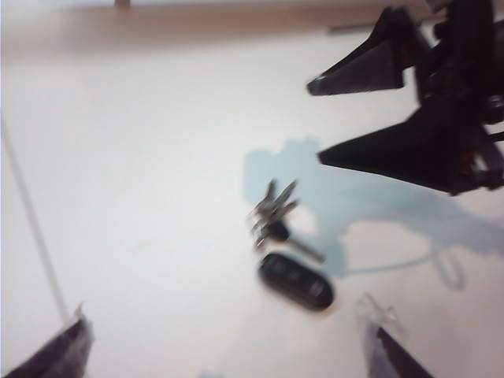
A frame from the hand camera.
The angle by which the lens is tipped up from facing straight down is 41°.
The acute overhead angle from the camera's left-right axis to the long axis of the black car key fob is 27°.
